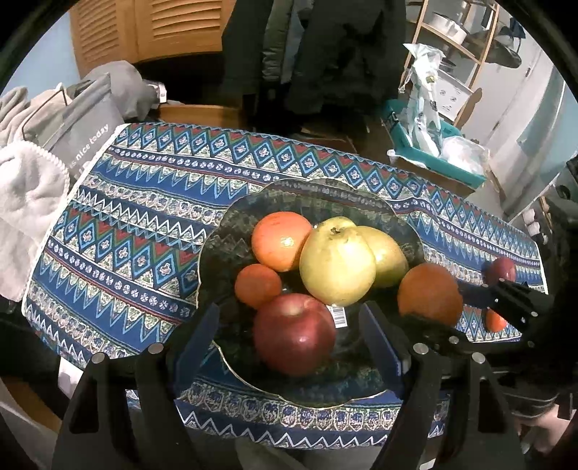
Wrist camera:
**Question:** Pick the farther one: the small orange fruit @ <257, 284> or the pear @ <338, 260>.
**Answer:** the small orange fruit

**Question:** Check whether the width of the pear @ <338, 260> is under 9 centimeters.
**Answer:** yes

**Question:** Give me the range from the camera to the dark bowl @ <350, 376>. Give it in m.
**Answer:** roughly 0.192 meters

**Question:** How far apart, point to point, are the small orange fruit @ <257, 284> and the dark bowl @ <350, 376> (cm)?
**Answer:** roughly 13.5 centimeters

